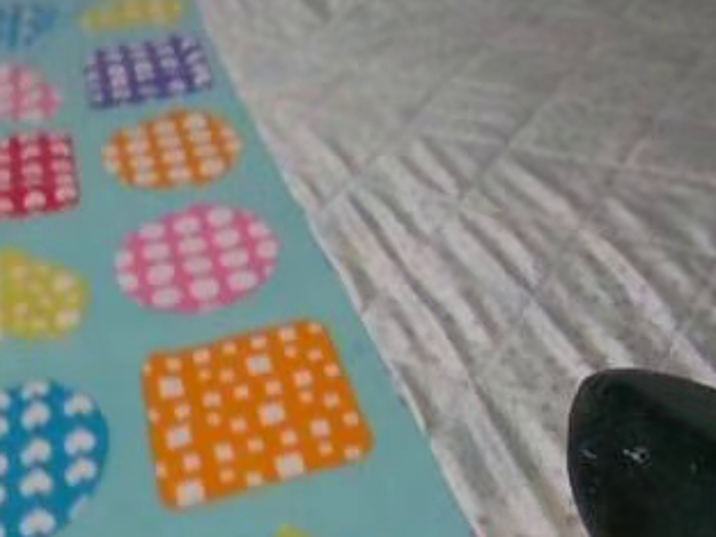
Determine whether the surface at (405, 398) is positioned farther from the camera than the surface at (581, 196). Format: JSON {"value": false}
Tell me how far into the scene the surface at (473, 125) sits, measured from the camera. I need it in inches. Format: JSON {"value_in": 33.3}
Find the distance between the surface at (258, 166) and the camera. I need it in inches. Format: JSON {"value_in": 31.5}
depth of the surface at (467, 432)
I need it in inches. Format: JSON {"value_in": 21.9}
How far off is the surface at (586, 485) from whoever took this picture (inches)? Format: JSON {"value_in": 4.0}
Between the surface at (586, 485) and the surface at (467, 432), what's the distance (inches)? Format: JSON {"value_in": 18.2}
